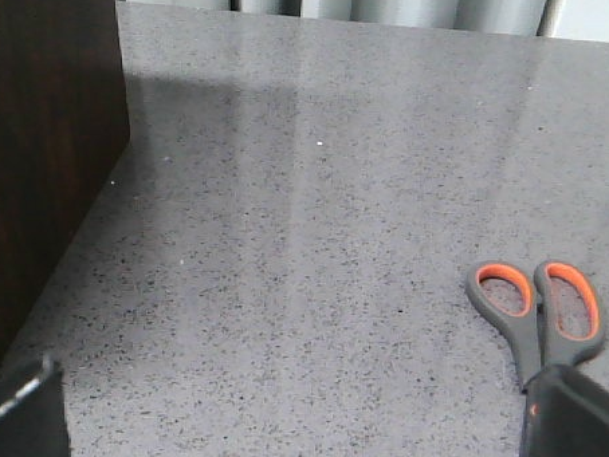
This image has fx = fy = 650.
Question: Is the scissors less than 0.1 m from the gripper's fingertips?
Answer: No

